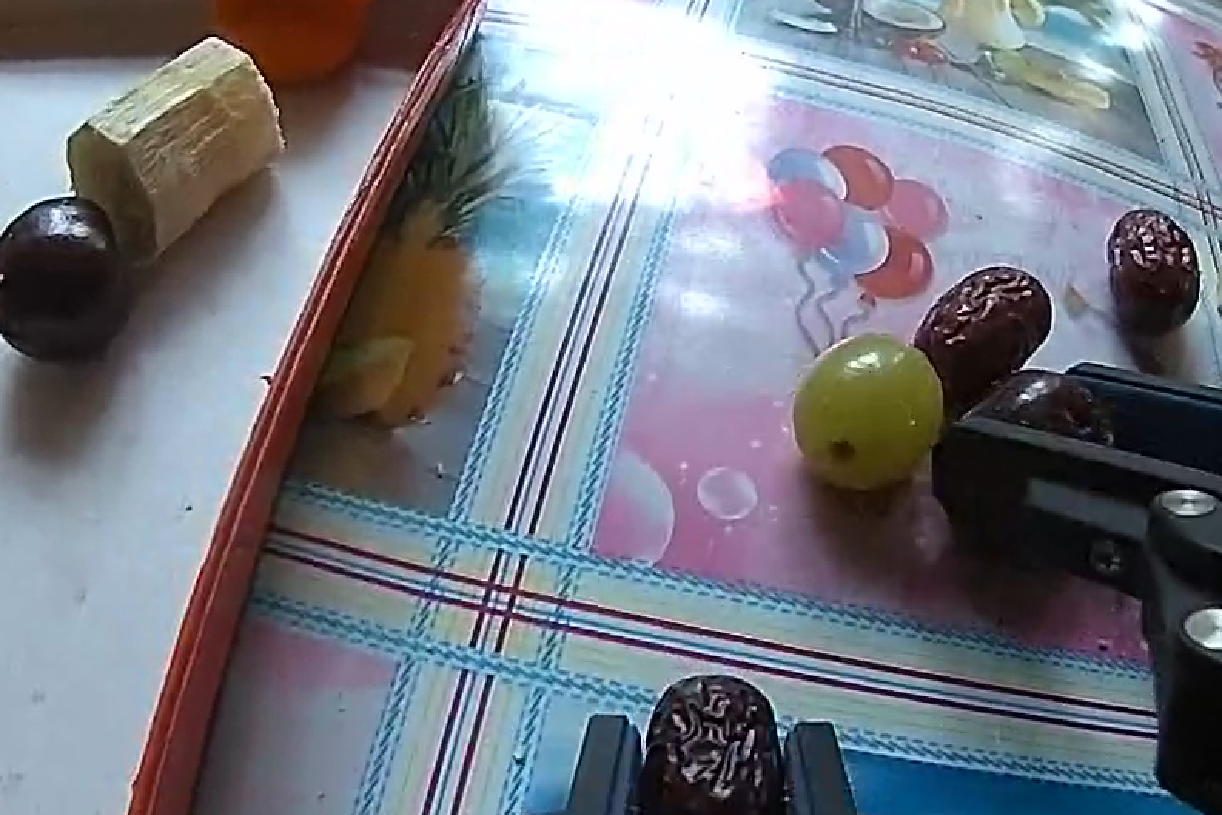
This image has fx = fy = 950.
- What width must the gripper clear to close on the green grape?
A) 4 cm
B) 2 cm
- B) 2 cm
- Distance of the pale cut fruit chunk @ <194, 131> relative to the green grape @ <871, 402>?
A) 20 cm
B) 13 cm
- B) 13 cm
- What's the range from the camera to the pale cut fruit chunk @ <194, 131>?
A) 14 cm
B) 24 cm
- A) 14 cm
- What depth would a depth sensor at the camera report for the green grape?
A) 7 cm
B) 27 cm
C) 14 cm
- C) 14 cm
